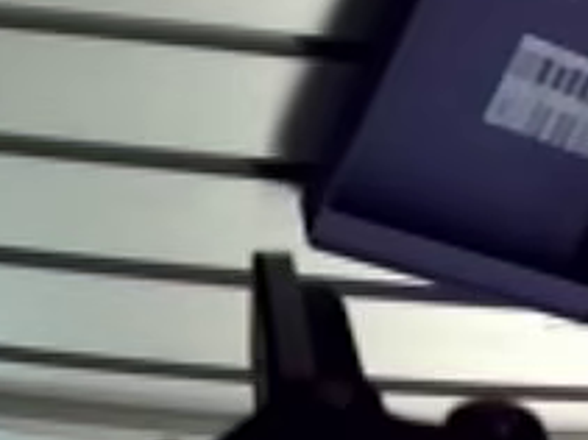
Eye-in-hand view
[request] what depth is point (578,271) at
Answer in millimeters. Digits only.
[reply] 413
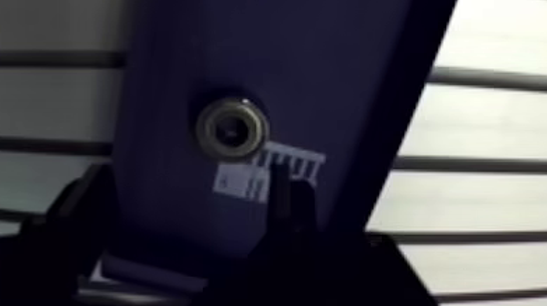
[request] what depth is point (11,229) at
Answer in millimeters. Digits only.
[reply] 304
